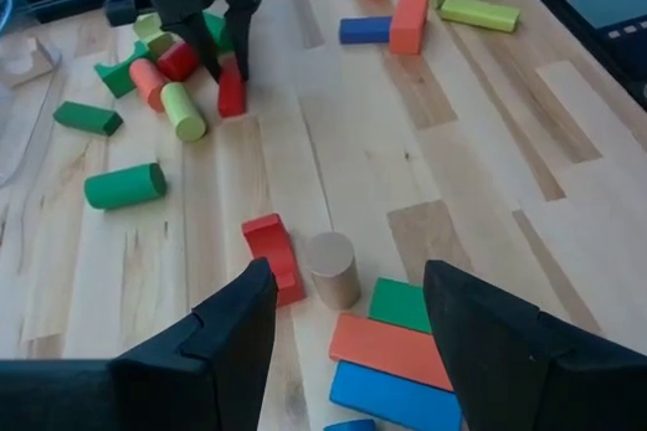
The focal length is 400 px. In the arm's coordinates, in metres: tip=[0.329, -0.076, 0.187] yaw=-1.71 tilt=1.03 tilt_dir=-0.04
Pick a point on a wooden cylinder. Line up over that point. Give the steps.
Wooden cylinder: pixel (329, 250)
Where the gripper would land: (380, 412)
Gap right in the picture ≈ -0.019 m
Gap up in the picture ≈ 0.080 m
Picture right, in the arm's axes = (cos(yaw), sin(yaw)) = (cos(-1.71), sin(-1.71)) = (-0.139, -0.990)
Picture up, in the arm's axes = (-sin(yaw), cos(yaw)) = (0.990, -0.139)
Move = gap right · picture right + gap up · picture up = -0.019 · (-0.139, -0.990) + 0.080 · (0.990, -0.139) = (0.082, 0.008) m
New position = tip + move = (0.329, -0.076) + (0.082, 0.008) = (0.411, -0.068) m
Distance to move = √(0.082² + 0.008²) = 0.082 m
Lined up before moving (within 0.02 m)? 0.082 ≥ 0.02, so no
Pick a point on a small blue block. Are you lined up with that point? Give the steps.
Small blue block: pixel (404, 401)
Where the gripper would land: (380, 412)
Gap right in the picture ≈ 0.014 m
Gap up in the picture ≈ 0.005 m
Picture right, in the arm's axes = (cos(yaw), sin(yaw)) = (cos(-1.71), sin(-1.71)) = (-0.139, -0.990)
Picture up, in the arm's axes = (-sin(yaw), cos(yaw)) = (0.990, -0.139)
Move = gap right · picture right + gap up · picture up = 0.014 · (-0.139, -0.990) + 0.005 · (0.990, -0.139) = (0.003, -0.015) m
New position = tip + move = (0.329, -0.076) + (0.003, -0.015) = (0.332, -0.091) m
Distance to move = √(0.003² + (-0.015)²) = 0.015 m
Lined up (within 0.02 m)? 0.015 < 0.02, so yes
